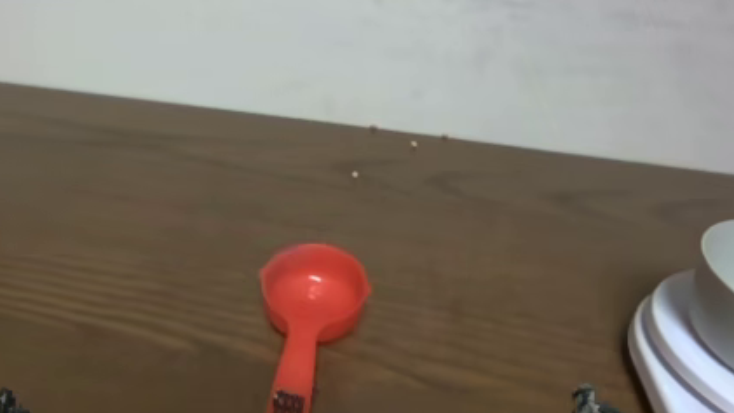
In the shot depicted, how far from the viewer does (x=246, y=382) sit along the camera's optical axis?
0.995 feet

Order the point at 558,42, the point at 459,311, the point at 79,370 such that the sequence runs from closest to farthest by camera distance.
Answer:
1. the point at 79,370
2. the point at 459,311
3. the point at 558,42

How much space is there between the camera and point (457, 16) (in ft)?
1.826

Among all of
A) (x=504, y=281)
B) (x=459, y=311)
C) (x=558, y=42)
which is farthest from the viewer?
(x=558, y=42)

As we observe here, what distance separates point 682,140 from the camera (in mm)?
616

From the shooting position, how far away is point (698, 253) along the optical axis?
0.487 metres

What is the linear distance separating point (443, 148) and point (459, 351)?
0.942 ft

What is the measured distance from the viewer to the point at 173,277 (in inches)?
14.50

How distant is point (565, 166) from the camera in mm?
596

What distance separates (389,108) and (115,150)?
0.279 meters

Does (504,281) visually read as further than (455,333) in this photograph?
Yes

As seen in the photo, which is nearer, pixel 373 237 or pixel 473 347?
pixel 473 347

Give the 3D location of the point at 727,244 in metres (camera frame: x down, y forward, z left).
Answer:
(0.023, 0.354, -0.210)

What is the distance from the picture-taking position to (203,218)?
1.418 ft

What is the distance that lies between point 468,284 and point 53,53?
19.59 inches

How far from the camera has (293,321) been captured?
325 millimetres

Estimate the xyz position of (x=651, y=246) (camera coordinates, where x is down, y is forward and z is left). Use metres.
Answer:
(0.033, 0.486, -0.229)

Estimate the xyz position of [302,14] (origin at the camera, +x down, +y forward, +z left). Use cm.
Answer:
(-18.7, 55.9, 6.5)

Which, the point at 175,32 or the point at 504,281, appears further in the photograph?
the point at 175,32

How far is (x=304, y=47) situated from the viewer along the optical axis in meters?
0.575

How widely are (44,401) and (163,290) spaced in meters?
0.103

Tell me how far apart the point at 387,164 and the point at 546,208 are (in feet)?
0.483

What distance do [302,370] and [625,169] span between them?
0.444 m
